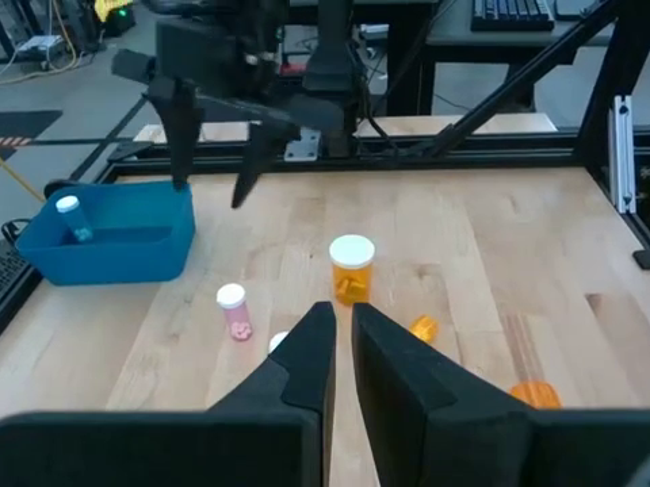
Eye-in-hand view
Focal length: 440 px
Could you check which is nearer to the camera, the point at (255, 35) or the point at (91, 53)? -> point at (255, 35)
How far away from the viewer does the point at (392, 428) sit in m? Number only. -> 0.074
is the point at (564, 184) behind the point at (465, 294) depth-wise -> yep
Let me check the distance from the point at (392, 428) to the point at (255, 35). Use m. Number only. -> 0.296
